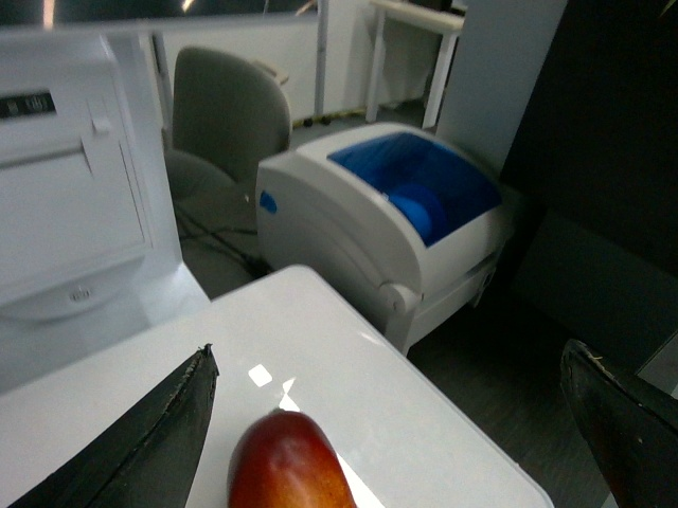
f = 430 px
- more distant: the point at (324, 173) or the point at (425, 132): the point at (425, 132)
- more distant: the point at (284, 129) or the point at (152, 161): the point at (284, 129)
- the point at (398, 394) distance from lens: 323 mm
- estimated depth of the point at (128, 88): 291 mm
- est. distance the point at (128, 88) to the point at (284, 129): 647 mm
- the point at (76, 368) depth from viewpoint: 302 mm
